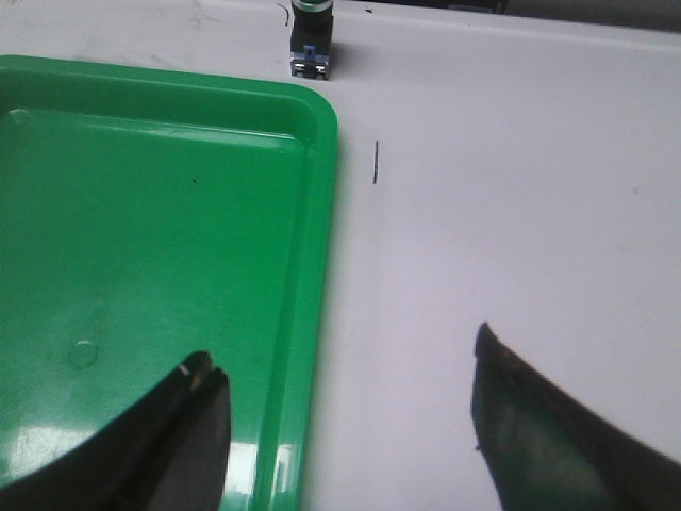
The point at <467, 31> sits 445 mm from the camera.
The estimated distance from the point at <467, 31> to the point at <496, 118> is 93 mm.
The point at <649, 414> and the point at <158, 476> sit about 316 mm from each other.
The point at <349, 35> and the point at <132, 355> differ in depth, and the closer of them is the point at <132, 355>.
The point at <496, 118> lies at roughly 404 mm from the camera.
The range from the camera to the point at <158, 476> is 79 mm.
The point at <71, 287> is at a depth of 320 mm.
